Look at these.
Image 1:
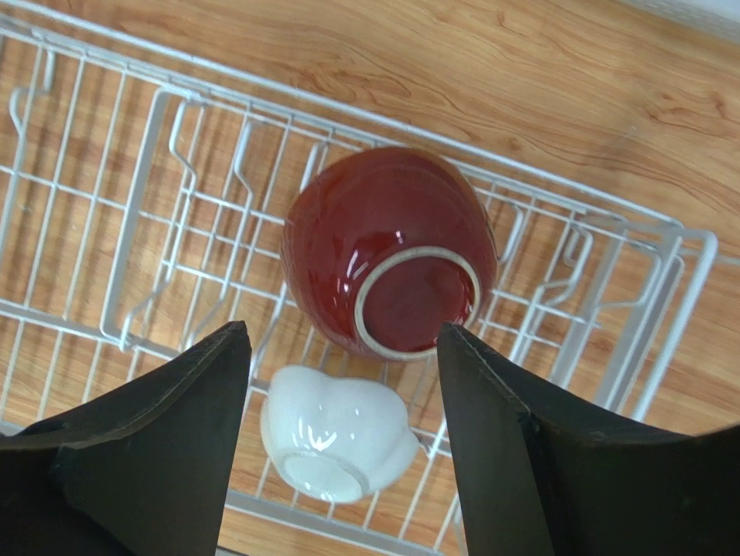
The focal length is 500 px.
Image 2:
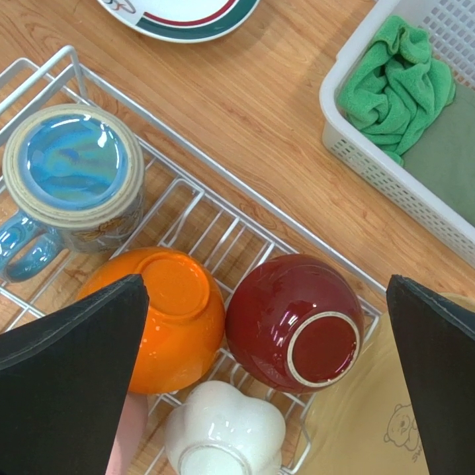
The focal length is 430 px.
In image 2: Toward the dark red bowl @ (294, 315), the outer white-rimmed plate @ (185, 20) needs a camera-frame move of 10.8 centimetres right, 28.9 centimetres down and 14.5 centimetres back.
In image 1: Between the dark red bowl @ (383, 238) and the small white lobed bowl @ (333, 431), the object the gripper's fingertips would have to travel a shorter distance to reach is the dark red bowl.
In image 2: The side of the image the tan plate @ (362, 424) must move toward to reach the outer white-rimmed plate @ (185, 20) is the left.
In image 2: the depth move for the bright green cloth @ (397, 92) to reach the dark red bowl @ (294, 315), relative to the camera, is closer
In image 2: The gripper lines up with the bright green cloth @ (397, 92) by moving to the right.
